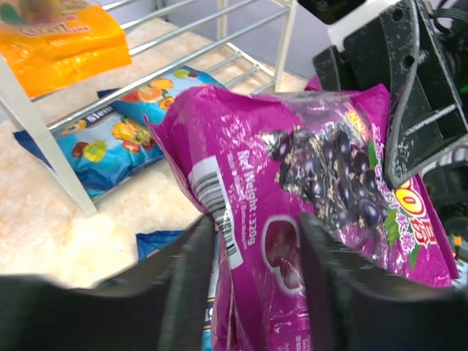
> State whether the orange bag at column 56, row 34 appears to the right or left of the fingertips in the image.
left
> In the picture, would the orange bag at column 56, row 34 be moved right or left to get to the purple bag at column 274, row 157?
right
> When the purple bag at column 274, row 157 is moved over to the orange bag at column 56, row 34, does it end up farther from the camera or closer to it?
farther
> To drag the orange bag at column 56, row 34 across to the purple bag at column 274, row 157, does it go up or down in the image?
down
